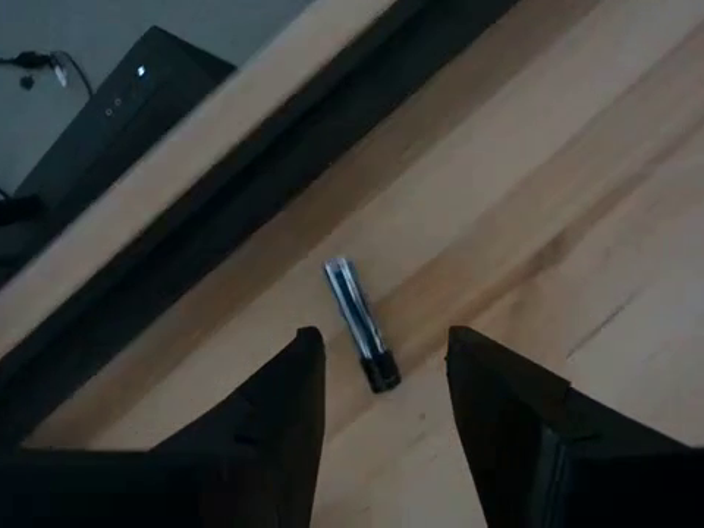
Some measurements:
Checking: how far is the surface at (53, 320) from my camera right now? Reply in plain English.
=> Depth: 135 millimeters.
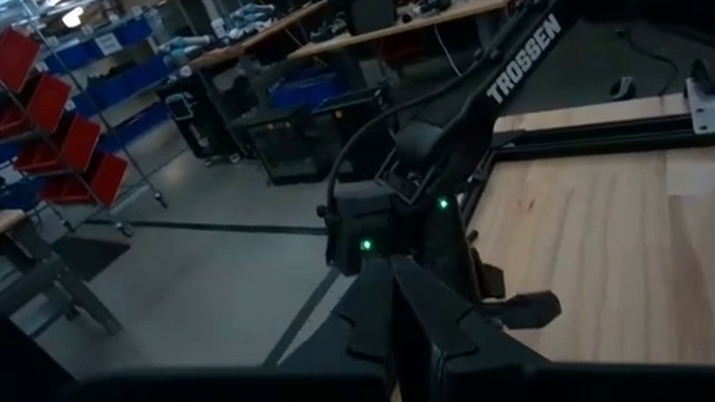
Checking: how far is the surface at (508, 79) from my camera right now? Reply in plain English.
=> Depth: 368 millimeters.
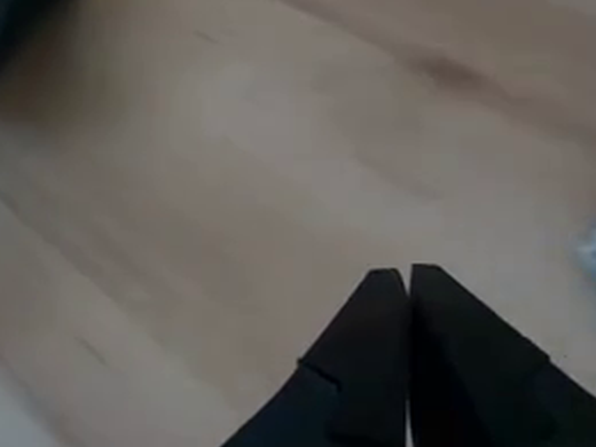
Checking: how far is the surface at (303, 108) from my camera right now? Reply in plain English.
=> Depth: 197 millimeters.
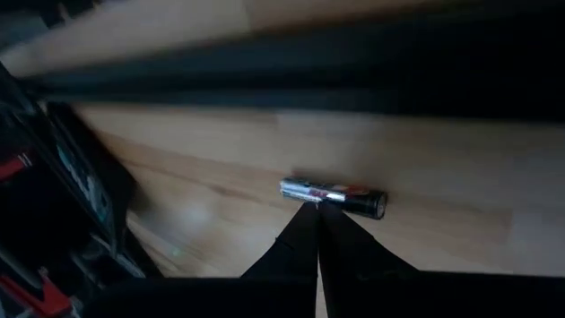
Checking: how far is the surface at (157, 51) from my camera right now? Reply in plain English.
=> Depth: 137 millimeters.
